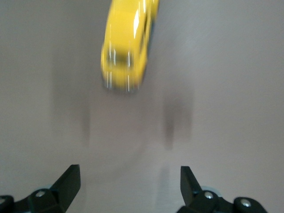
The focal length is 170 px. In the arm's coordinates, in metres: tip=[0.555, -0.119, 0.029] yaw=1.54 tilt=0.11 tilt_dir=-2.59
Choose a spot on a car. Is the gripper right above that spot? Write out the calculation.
Car: pixel (128, 42)
Spot straight below the gripper: (135, 158)
Offset right in the image ≈ 0.001 m
Offset up in the image ≈ 0.114 m
Image right, in the arm's axes = (cos(yaw), sin(yaw)) = (cos(1.54), sin(1.54)) = (0.031, 1.000)
Image up, in the arm's axes = (-sin(yaw), cos(yaw)) = (-1.000, 0.031)
Move = offset right × image right + offset up × image up = 0.001 × (0.031, 1.000) + 0.114 × (-1.000, 0.031) = (-0.114, 0.005) m
Goal = tip + move = (0.555, -0.119) + (-0.114, 0.005) = (0.441, -0.114) m
Length of the move = √((-0.114)² + 0.005²) = 0.114 m
Lined up (within 0.02 m)? 0.114 ≥ 0.02, so no
